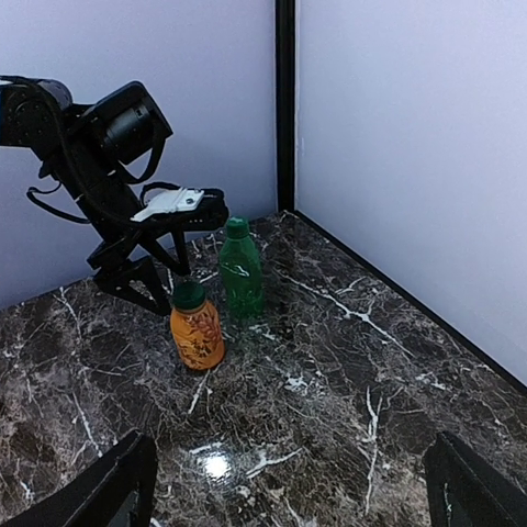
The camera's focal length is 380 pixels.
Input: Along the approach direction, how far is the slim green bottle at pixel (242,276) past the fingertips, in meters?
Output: 0.396
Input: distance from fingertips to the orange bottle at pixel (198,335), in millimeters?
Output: 372
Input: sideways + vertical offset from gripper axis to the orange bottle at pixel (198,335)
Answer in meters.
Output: left 0.116, down 0.183
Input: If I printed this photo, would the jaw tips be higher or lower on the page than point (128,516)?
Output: higher
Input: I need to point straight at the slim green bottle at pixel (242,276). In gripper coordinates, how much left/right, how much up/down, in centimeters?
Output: left 7.0, down 14.9
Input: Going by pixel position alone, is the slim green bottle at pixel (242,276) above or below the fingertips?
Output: above
